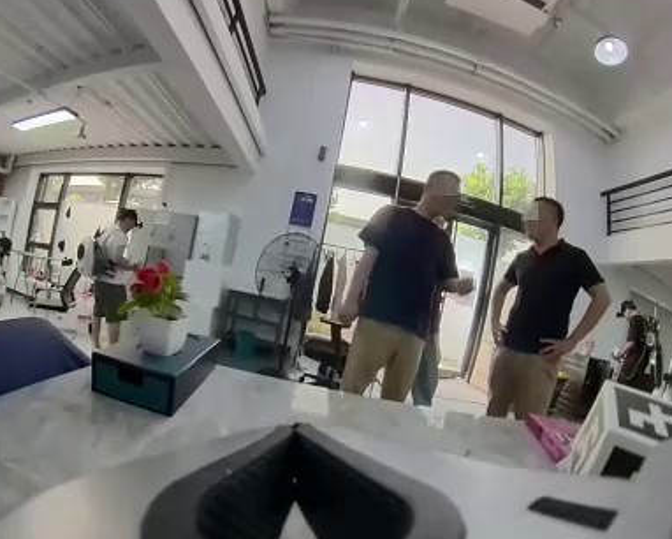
Give the depth of the teal box at pixel (x=153, y=374) relative to the camera. I need it in centimeters. Digits only.
Answer:
30
Let me know the depth of the point at (x=224, y=80). I need it in centimeters. Digits only.
Answer:
193
